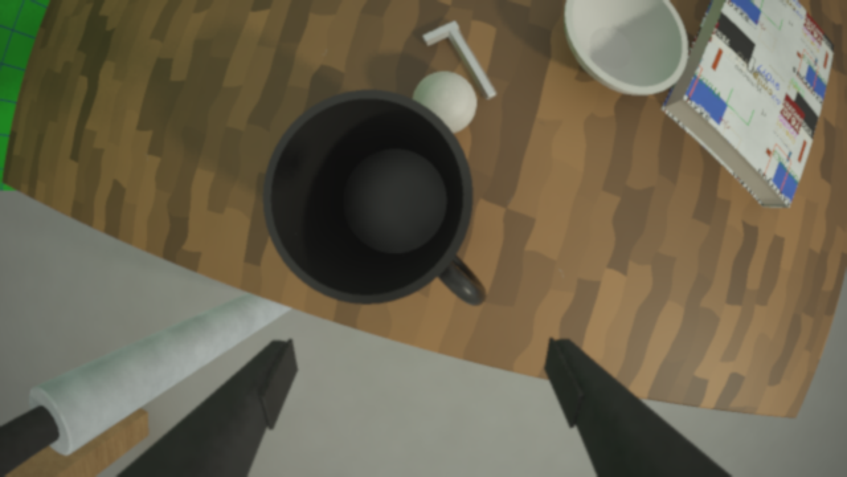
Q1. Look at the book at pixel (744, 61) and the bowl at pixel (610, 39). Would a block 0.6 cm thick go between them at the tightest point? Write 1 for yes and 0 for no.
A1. 1

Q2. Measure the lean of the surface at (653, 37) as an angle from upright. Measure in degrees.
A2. 40

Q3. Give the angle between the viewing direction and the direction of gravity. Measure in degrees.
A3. 5

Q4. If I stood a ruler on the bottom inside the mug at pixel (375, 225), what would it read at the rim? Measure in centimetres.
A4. 10.0

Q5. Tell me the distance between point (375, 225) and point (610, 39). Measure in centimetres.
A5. 21.8

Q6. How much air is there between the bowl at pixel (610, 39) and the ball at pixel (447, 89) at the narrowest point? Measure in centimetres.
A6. 7.0

